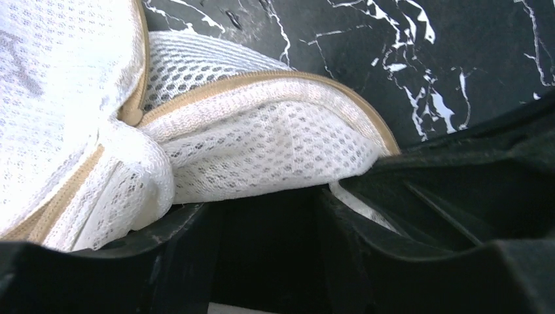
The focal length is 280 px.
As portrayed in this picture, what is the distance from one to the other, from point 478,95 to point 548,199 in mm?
143

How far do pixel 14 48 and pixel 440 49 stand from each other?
0.26 m

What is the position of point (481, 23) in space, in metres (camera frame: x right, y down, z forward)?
(0.148, -0.096, 0.198)

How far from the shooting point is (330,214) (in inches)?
4.44

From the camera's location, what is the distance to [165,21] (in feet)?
0.53

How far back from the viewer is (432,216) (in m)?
0.12

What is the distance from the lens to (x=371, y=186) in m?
0.14

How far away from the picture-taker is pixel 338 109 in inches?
4.79

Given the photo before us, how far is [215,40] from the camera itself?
0.15 metres

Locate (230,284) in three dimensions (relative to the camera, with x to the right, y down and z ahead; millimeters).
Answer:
(-23, 70, 158)

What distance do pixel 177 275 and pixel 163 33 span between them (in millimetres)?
116

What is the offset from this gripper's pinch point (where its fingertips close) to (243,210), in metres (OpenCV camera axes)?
(-0.014, 0.009, 0.004)

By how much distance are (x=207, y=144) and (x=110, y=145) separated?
0.03 meters

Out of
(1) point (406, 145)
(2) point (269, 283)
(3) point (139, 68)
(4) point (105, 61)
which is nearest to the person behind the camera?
(3) point (139, 68)

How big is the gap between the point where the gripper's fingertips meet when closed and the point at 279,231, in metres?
0.02

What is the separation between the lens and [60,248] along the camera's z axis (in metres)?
0.09

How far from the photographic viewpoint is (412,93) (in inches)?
7.71

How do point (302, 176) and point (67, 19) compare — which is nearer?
point (302, 176)

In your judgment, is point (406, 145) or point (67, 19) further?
point (406, 145)

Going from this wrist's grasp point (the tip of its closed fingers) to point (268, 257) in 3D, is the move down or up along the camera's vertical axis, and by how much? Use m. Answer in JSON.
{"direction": "down", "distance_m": 0.036}

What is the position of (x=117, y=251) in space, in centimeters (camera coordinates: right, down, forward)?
(-3.8, 2.2, 6.8)

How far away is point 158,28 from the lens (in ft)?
0.53

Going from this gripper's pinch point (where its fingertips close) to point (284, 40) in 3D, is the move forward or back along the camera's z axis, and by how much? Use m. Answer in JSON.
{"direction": "forward", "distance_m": 0.025}

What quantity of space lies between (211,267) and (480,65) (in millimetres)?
226

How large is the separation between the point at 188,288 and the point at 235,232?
6.2 centimetres

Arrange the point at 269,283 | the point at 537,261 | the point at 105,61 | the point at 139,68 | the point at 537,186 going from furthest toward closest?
the point at 269,283
the point at 105,61
the point at 139,68
the point at 537,186
the point at 537,261

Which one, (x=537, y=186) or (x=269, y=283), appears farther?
(x=269, y=283)
